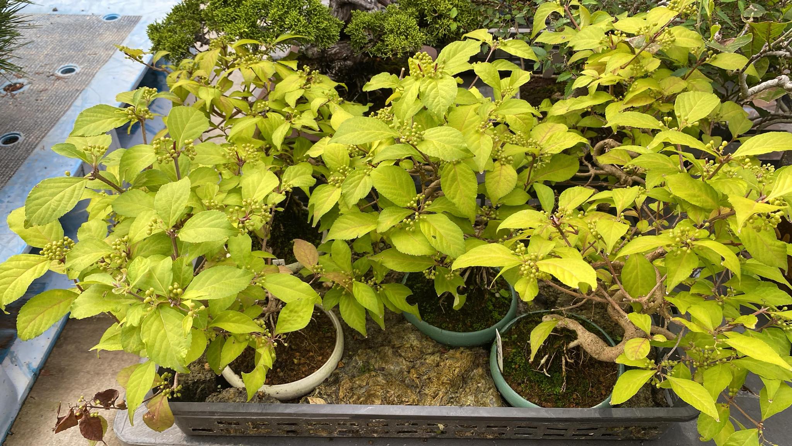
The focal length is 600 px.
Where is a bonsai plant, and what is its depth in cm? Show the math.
Location: (437, 185)
Edge pixels: (397, 309), (482, 30)
Apparent size = sqrt((482 - 397)**2 + (309 - 30)**2) = 292 px
Actual size ~ 26.9 cm
Depth = focal length * actual size / apparent size = 600 * 26.9 / 292 = 55.3 cm
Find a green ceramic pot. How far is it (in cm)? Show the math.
Location: (505, 385)
Edge pixels: (492, 377), (615, 343)
Apparent size = sqrt((615 - 492)**2 + (377 - 343)**2) = 128 px
Actual size ~ 13.1 cm
Depth = focal length * actual size / apparent size = 600 * 13.1 / 128 = 61.4 cm
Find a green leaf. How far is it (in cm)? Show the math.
Location: (362, 131)
Edge pixels: (330, 139), (397, 132)
Apparent size = sqrt((397 - 330)**2 + (139 - 132)**2) = 67 px
Actual size ~ 5.6 cm
Depth = focal length * actual size / apparent size = 600 * 5.6 / 67 = 50.1 cm
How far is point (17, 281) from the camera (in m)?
0.479
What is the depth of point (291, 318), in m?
0.523
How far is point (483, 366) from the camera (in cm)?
68.0
